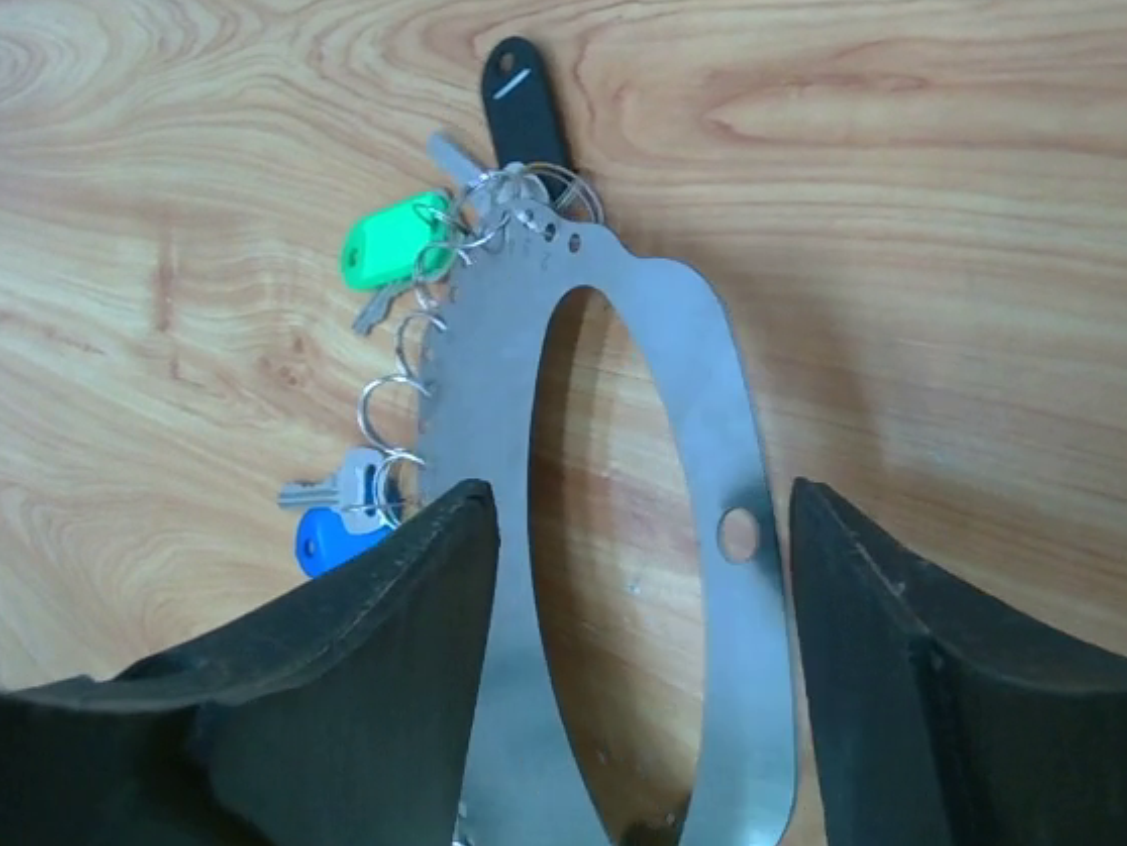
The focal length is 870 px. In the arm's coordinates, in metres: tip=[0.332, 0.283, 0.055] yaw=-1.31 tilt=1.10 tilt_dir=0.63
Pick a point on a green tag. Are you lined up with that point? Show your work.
Green tag: pixel (392, 231)
Going straight down, the gripper lands at: (727, 498)
Offset right in the picture ≈ -0.101 m
Offset up in the picture ≈ 0.074 m
Picture right, in the arm's axes = (cos(yaw), sin(yaw)) = (cos(-1.31), sin(-1.31)) = (0.258, -0.966)
Picture up, in the arm's axes = (-sin(yaw), cos(yaw)) = (0.966, 0.258)
Move = offset right × picture right + offset up × picture up = -0.101 × (0.258, -0.966) + 0.074 × (0.966, 0.258) = (0.045, 0.117) m
Goal = tip + move = (0.332, 0.283) + (0.045, 0.117) = (0.377, 0.400) m
Length of the move = √(0.045² + 0.117²) = 0.125 m
Lined up (within 0.02 m)? 0.125 ≥ 0.02, so no
